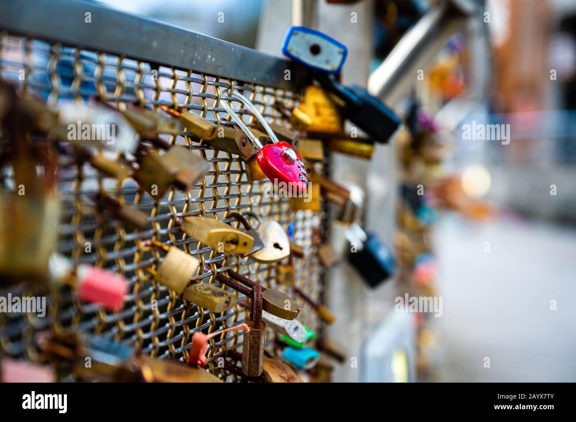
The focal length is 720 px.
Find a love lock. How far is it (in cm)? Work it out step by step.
Pixel: (273, 153)
Opposite edges: (224, 88), (303, 192)
Size in pixels = sqrt((303 - 224)^2 + (192 - 88)^2) = 131 px
Real size: about 8.0 cm
Depth = focal length * real size / size in pixels = 720 * 8.0 / 131 = 44.0 cm
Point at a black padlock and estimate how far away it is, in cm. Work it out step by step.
Pixel: (364, 109)
Opposite edges: (317, 73), (393, 132)
Size in pixels = sqrt((393 - 317)^2 + (132 - 73)^2) = 96 px
Real size: about 7.4 cm
Depth = focal length * real size / size in pixels = 720 * 7.4 / 96 = 55.5 cm
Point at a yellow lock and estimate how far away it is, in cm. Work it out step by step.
Pixel: (217, 234)
Opposite edges: (178, 220), (251, 247)
Size in pixels = sqrt((251 - 178)^2 + (247 - 220)^2) = 78 px
Real size: about 4.5 cm
Depth = focal length * real size / size in pixels = 720 * 4.5 / 78 = 41.5 cm
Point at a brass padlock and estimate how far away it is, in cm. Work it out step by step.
Pixel: (254, 337)
Opposite edges: (251, 376), (258, 285)
Size in pixels = sqrt((258 - 251)^2 + (376 - 285)^2) = 91 px
Real size: about 5.6 cm
Depth = focal length * real size / size in pixels = 720 * 5.6 / 91 = 44.3 cm
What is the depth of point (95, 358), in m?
0.363
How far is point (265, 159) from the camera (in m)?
0.436
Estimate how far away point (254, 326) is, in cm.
44.4
